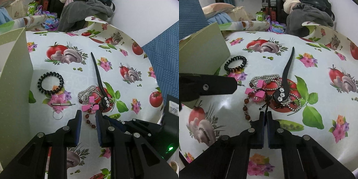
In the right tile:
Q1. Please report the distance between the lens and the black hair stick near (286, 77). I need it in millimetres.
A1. 150 mm.

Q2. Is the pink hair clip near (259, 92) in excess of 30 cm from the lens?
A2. No.

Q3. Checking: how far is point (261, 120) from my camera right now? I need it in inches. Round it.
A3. 4 in.

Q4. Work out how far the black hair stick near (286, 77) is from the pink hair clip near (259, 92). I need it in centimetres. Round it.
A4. 6 cm.

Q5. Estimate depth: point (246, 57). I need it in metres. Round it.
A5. 0.19 m.

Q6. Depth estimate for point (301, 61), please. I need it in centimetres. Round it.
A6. 19 cm.

